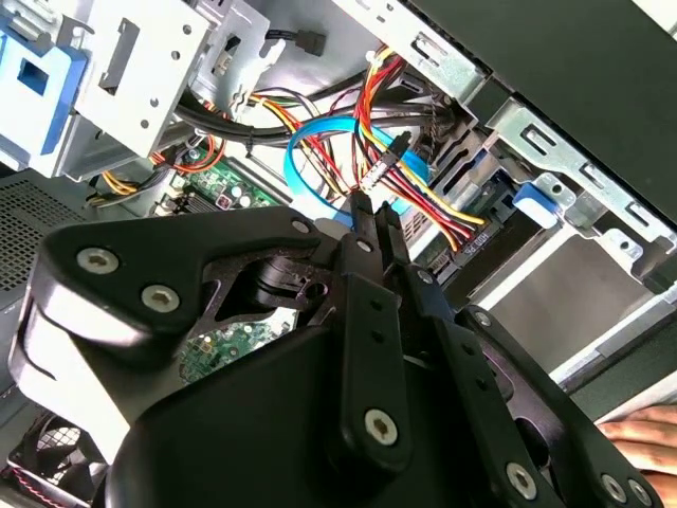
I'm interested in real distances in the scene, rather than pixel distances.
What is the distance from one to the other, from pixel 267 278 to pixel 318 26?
0.235m

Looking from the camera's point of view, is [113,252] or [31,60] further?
[31,60]

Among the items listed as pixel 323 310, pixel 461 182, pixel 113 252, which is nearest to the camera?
pixel 113 252

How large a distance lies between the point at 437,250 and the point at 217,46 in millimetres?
175

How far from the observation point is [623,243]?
0.158 metres

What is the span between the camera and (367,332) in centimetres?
8.4

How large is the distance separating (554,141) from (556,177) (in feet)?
0.063

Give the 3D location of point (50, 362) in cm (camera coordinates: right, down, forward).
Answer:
(-5.0, 1.9, 7.2)

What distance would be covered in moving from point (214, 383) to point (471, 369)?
5.3cm

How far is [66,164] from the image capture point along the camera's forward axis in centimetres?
18.4

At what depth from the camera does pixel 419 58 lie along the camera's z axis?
133 millimetres

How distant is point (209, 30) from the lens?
14.6 centimetres

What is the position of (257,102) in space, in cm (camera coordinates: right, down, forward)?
(-4.8, -9.0, 25.2)

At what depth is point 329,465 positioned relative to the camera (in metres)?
0.063

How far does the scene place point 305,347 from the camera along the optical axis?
0.271ft

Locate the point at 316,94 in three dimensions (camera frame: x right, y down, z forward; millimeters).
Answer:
(-14, -112, 298)

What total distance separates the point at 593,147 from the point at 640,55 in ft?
0.090

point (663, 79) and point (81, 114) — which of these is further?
point (81, 114)

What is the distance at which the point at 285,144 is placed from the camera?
0.272 meters

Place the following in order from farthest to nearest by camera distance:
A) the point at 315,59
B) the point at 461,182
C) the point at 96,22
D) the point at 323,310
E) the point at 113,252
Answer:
the point at 315,59, the point at 461,182, the point at 96,22, the point at 323,310, the point at 113,252

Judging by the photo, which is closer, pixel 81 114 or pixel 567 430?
pixel 567 430

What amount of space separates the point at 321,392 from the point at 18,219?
0.306 metres

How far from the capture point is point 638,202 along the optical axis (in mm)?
141
